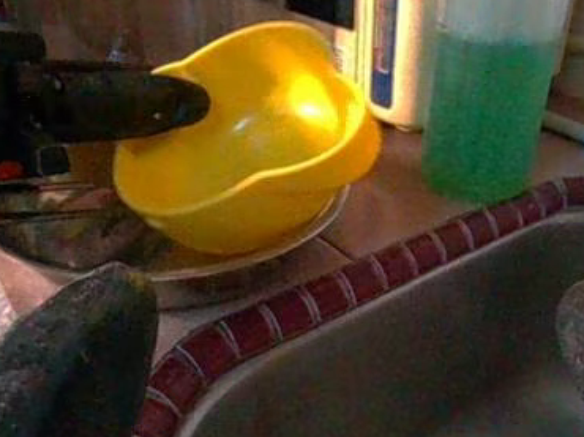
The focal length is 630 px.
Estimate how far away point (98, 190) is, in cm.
27.7
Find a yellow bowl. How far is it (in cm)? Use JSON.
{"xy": [286, 134], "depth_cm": 30.0}
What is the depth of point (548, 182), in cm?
35.6
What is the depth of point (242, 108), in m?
0.310
